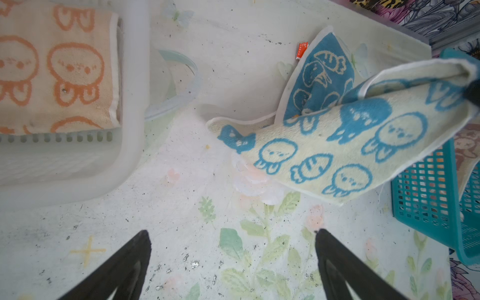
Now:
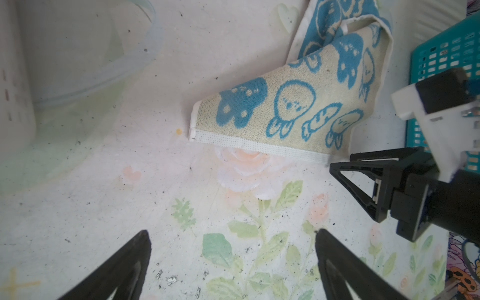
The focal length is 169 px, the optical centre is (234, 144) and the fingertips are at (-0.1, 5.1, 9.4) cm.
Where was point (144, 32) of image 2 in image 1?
[189, 81]
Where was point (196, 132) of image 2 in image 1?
[219, 148]
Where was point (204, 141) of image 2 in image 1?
[225, 155]
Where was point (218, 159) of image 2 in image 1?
[234, 169]
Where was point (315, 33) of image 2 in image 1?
[302, 83]
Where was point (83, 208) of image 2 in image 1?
[140, 196]
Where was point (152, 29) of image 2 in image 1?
[195, 79]
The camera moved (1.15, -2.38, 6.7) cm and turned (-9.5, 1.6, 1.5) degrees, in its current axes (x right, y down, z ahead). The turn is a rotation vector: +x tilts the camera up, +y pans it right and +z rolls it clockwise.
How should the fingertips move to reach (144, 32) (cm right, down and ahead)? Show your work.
Match in image 1: (189, 81)
Lens distortion: small
Corrected for the turn = (189, 81) rotated by (9.5, -1.6, -1.5) degrees = (178, 47)
Shift in x = 178 − 144 = 34 px
Pixels from centre = 178 − 234 = -56 px
Depth = (focal length × move right − pixels from centre × move ahead) / shift = (169 × 1.15 − (-56) × 6.7) / 34 = (194.35 − (-375.2)) / 34 = 569.55 / 34 = 16.8 cm
Right of the camera ≈ -9.0 cm
Down from the camera ≈ -10.4 cm
From the fingertips = (right, down, depth) − fingertips = (-9.0, -10.4, 16.8) − (-0.1, 5.1, 9.4) = (-8.9, -15.5, 7.4) cm
If I closed now, would that point be between the fingertips? no
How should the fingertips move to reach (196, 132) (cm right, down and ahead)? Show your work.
Match in image 1: (219, 148)
Lens distortion: small
Corrected for the turn = (219, 148) rotated by (9.5, -1.6, -1.5) degrees = (214, 120)
Shift in x = 214 − 196 = 18 px
Pixels from centre = 214 − 234 = -20 px
Depth = (focal length × move right − pixels from centre × move ahead) / shift = (169 × 1.15 − (-20) × 6.7) / 18 = (194.35 − (-134)) / 18 = 328.35 / 18 = 18.2 cm
Right of the camera = (x − centre x) × depth / focal length = (196 − 234) × 18.2 / 169 = -4.1 cm
Down from the camera = (y − centre y) × depth / focal length = (132 − 144) × 18.2 / 169 = -1.3 cm
From the fingertips = (right, down, depth) − fingertips = (-4.1, -1.3, 18.2) − (-0.1, 5.1, 9.4) = (-4.0, -6.4, 8.8) cm
If I closed now, would that point be between the fingertips? no
